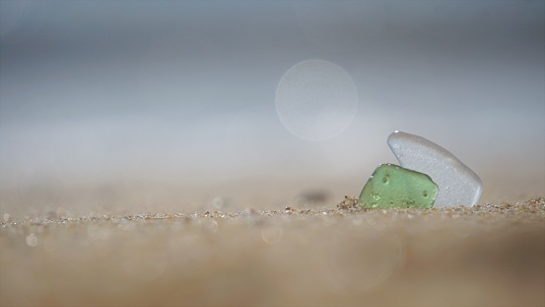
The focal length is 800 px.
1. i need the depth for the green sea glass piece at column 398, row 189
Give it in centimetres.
16.8
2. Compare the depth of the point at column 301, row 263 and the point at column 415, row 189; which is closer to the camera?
point at column 301, row 263
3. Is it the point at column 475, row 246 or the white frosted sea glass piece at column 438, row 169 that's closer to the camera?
point at column 475, row 246
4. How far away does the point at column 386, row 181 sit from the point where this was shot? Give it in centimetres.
16.9
